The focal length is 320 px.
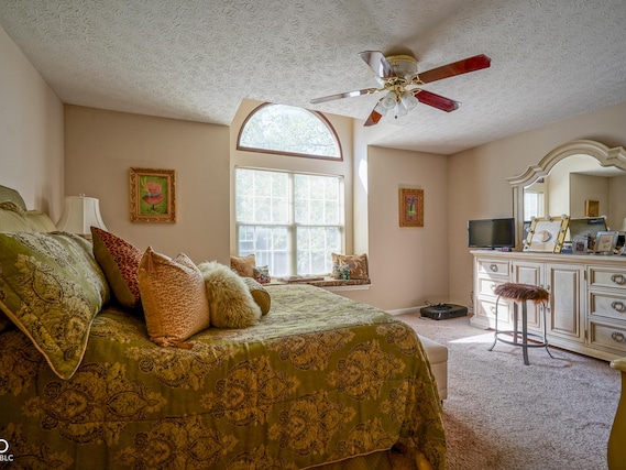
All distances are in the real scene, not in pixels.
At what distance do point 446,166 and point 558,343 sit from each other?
3037mm

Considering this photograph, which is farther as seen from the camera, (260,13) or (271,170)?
(271,170)

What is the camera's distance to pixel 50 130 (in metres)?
2.78

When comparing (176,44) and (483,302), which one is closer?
(176,44)

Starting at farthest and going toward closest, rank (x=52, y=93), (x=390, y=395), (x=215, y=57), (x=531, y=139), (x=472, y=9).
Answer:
(x=531, y=139)
(x=52, y=93)
(x=215, y=57)
(x=472, y=9)
(x=390, y=395)

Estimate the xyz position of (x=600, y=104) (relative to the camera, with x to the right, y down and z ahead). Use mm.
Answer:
(2925, -1332, 3200)

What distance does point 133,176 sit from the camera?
11.0 feet

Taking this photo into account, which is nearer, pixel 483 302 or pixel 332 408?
pixel 332 408

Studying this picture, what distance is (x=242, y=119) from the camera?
4295 millimetres

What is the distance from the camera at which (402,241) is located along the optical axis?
16.1ft

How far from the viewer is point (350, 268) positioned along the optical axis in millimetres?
4567

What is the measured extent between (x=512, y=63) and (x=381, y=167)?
237cm

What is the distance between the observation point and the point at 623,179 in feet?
10.3

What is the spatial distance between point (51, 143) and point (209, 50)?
1773 mm

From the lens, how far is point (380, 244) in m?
4.72

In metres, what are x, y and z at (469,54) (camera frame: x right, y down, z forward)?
(1.16, -1.34, 2.34)

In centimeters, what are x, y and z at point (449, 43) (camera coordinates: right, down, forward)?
(95, -133, 219)

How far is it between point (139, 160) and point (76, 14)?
165cm

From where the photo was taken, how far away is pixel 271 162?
4.43 metres

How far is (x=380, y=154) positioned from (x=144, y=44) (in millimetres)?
3365

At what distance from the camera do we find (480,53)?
2.33 meters

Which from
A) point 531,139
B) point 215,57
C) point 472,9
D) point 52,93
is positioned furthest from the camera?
point 531,139

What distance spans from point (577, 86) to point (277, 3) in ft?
9.10
